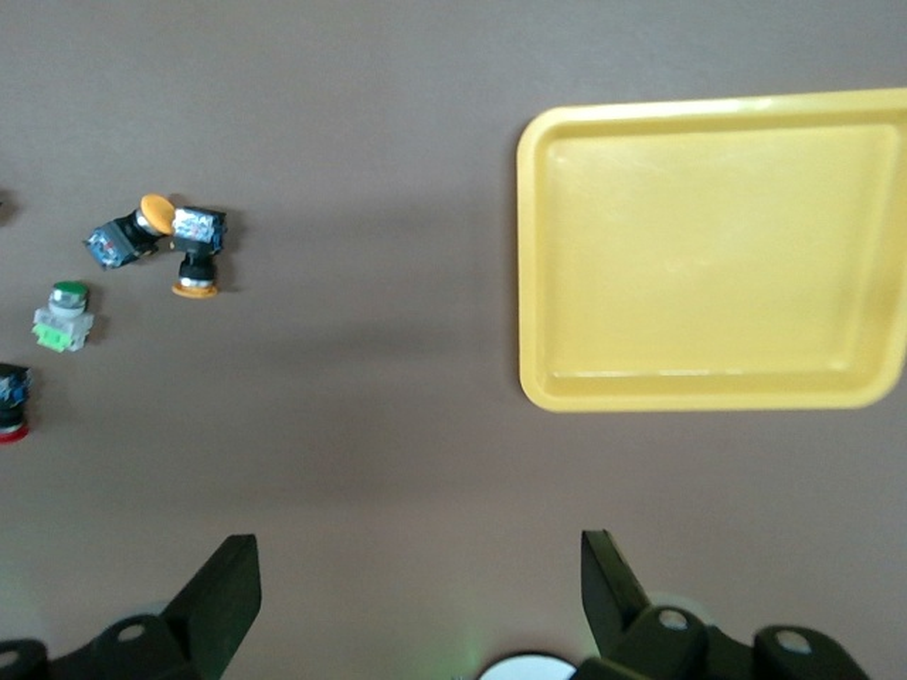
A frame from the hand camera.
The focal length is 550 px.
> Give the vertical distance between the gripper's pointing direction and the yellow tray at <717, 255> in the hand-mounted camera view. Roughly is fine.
Up by 4 in.
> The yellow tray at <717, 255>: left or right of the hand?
Right.
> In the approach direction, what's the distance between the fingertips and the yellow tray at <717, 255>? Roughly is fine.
Approx. 13 in.
